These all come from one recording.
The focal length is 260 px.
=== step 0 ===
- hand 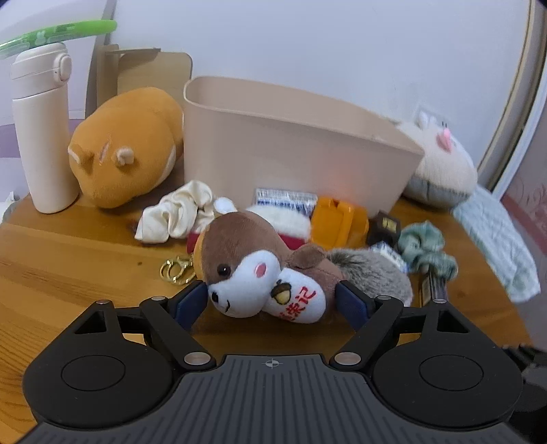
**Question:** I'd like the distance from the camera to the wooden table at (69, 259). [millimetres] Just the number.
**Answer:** 174

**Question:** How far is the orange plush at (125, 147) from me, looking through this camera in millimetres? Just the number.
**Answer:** 176

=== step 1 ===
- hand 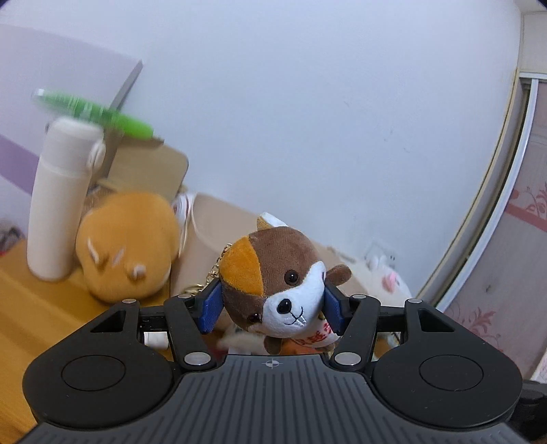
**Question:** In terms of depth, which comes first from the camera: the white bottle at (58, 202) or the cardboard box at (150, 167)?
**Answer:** white bottle

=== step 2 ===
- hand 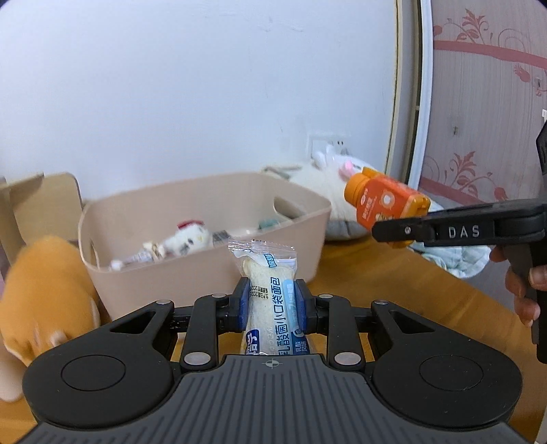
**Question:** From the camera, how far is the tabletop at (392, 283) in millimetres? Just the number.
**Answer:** 354

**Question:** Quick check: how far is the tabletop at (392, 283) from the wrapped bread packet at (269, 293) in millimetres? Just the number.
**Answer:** 304

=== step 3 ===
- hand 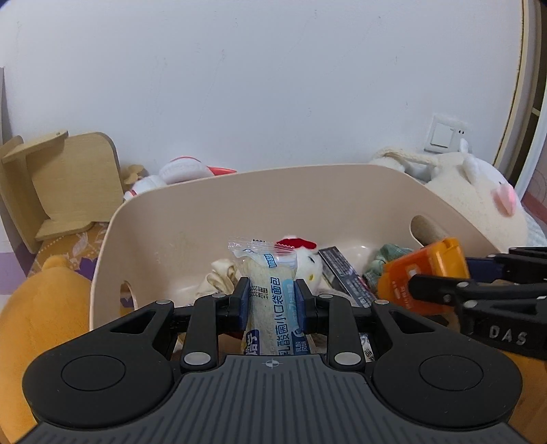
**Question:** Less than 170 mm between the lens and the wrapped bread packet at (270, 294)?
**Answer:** Yes.

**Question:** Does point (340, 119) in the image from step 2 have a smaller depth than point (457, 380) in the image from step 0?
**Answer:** No.

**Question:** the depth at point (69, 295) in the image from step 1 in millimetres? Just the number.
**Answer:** 208

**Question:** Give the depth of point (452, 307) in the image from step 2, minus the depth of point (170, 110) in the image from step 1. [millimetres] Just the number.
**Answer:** -220

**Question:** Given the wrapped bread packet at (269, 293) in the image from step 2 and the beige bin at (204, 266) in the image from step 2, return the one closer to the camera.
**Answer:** wrapped bread packet

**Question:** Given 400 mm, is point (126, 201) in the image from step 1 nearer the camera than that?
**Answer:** Yes.

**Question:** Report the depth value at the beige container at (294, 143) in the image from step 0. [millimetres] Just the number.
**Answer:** 222

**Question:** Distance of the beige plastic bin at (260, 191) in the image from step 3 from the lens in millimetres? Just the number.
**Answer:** 232

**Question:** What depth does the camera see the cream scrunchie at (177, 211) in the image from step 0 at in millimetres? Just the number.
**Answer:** 204

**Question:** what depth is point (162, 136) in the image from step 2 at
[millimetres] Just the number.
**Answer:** 469

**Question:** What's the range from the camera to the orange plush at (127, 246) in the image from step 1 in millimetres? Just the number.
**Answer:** 225

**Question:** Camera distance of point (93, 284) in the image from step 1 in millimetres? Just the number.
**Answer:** 204

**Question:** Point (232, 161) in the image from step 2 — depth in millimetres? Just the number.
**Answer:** 576

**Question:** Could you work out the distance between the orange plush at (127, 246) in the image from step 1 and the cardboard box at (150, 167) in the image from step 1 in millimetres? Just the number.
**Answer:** 330

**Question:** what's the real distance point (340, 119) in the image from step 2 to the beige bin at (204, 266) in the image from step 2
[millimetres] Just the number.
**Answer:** 643

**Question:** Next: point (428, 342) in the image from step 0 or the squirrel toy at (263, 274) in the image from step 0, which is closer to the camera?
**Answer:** point (428, 342) in the image from step 0

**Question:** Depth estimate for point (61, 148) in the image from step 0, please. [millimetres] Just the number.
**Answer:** 181

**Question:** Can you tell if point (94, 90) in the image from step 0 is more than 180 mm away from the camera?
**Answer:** Yes.

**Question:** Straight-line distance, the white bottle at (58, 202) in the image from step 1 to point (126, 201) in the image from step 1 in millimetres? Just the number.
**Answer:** 95

